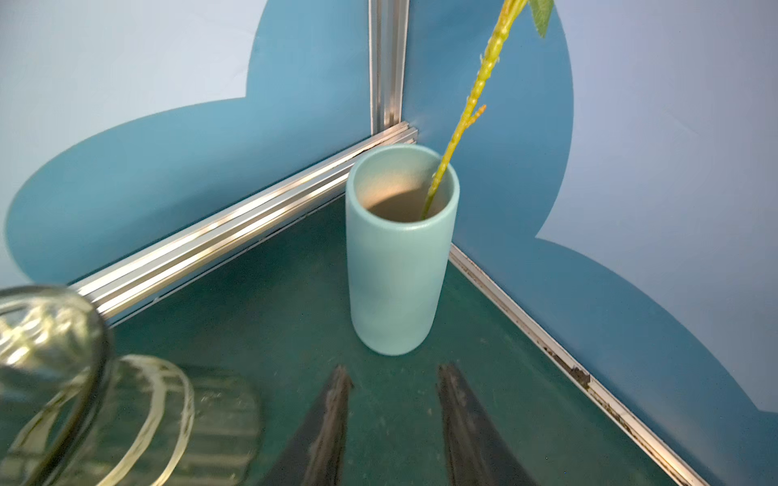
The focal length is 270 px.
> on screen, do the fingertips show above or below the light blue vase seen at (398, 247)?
below
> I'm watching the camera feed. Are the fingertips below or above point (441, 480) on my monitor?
above
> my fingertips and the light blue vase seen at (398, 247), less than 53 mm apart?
no
